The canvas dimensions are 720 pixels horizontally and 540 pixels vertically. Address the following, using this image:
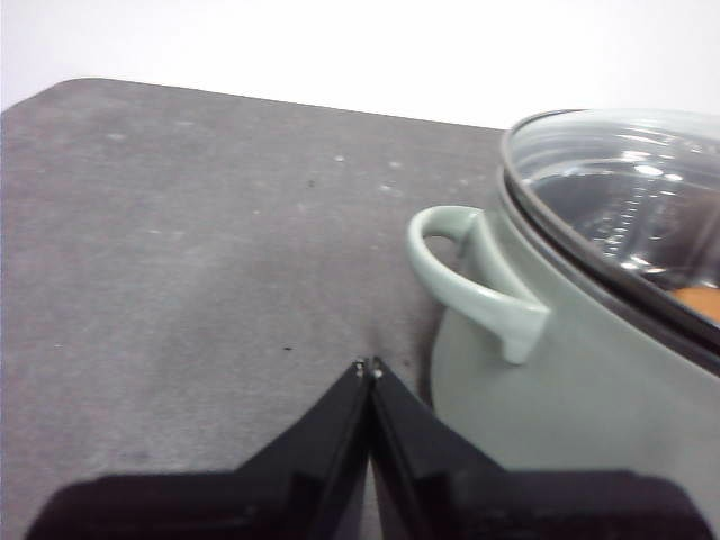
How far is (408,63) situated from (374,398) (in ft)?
2.249

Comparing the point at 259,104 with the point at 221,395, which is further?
the point at 259,104

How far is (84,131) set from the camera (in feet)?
1.756

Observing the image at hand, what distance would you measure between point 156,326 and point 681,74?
0.797 meters

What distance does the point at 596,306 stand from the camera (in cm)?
15.8

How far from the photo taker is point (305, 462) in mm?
81

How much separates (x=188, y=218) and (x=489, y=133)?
18.98 inches

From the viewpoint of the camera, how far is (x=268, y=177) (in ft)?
1.668

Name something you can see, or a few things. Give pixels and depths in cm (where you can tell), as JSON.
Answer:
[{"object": "orange potato", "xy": [700, 302]}, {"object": "steamer", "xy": [585, 372], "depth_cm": 16.5}]

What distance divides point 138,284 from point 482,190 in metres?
0.369

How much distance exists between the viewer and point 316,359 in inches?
12.07

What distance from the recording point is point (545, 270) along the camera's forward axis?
174mm

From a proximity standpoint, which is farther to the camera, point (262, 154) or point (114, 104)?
point (114, 104)

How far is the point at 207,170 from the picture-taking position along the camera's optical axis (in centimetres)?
50.0

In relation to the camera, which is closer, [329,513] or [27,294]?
[329,513]

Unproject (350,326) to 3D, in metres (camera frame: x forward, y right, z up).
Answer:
(0.336, -0.012, -0.037)

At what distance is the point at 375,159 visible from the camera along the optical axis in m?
0.595

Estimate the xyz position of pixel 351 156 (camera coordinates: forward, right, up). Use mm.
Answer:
(590, -20, 132)
